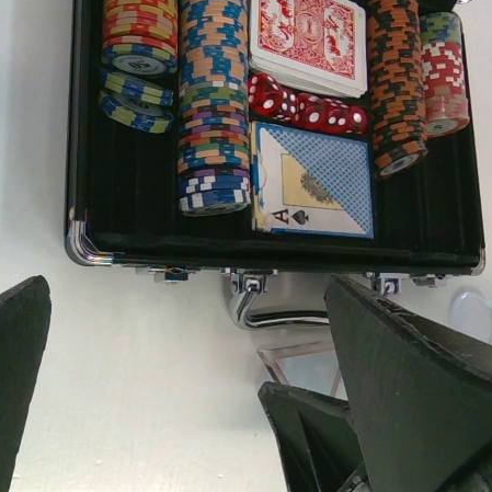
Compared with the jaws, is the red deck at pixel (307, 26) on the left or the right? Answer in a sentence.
Compared with the jaws, the red deck at pixel (307, 26) is off to the right.

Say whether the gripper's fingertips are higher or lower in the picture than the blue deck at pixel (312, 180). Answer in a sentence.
In the picture, the gripper's fingertips appear lower than the blue deck at pixel (312, 180).

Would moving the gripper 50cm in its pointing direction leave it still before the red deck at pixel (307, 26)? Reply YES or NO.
NO.

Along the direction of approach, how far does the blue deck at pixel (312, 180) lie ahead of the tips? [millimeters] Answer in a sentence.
Counting only the direction the gripper points, the blue deck at pixel (312, 180) is ahead of the jaw tips by 125mm.

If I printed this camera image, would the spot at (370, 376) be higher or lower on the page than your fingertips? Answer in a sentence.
In the camera image, the spot at (370, 376) appears lower than the fingertips.

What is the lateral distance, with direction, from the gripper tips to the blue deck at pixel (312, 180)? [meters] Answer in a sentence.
The left-right offset of the blue deck at pixel (312, 180) with respect to the end effector is 0.075m right.

